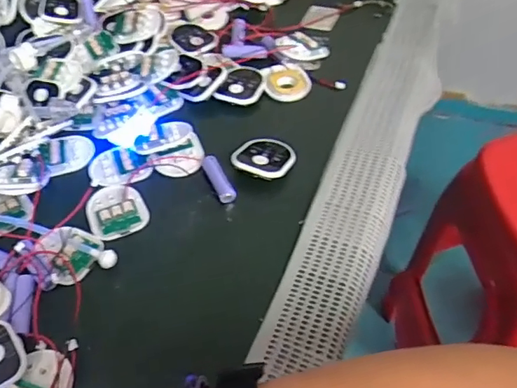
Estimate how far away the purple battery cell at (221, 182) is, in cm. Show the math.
Endpoints: (205, 156), (231, 202)
Real size ≈ 4.9 cm
Size in the image = √((231 - 205)² + (202 - 156)²) = 53 px
Focal length ≈ 520 px
Depth = focal length · real size / size in the image = 520 · 4.9 / 53 = 48.1 cm
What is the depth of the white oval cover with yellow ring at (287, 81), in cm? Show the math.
Endpoints: (263, 83), (312, 83)
Real size ≈ 5.2 cm
Size in the image = 312 - 263 = 49 px
Depth = focal length · real size / size in the image = 520 · 5.2 / 49 = 55.2 cm
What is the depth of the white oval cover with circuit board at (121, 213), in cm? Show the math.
Endpoints: (87, 221), (145, 202)
Real size ≈ 5.4 cm
Size in the image = √((145 - 87)² + (221 - 202)²) = 61 px
Depth = focal length · real size / size in the image = 520 · 5.4 / 61 = 46.0 cm
